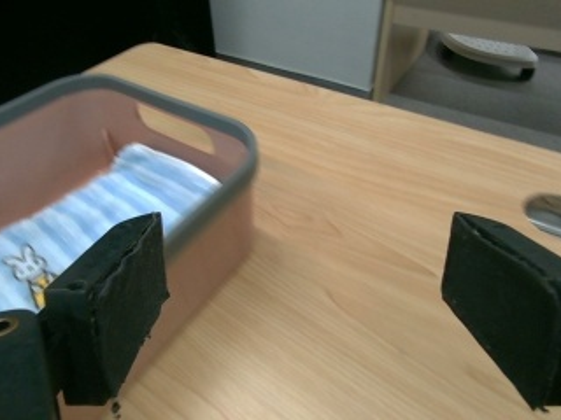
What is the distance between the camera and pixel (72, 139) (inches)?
12.3 in
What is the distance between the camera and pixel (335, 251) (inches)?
10.9 in
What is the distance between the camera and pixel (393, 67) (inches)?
57.1 in
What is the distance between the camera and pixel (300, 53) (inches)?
57.3 in
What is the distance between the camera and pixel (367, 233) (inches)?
11.3 in
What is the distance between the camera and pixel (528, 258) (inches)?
2.8 in
